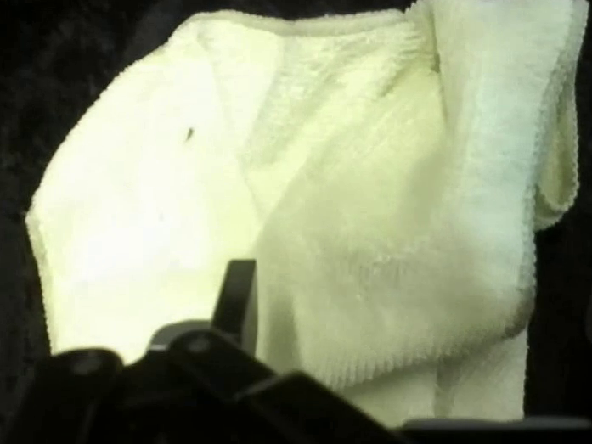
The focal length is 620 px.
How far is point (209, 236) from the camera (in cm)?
21.2
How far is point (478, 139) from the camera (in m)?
0.168
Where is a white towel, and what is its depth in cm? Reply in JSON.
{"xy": [341, 148], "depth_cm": 19.4}
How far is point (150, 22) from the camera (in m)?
0.256
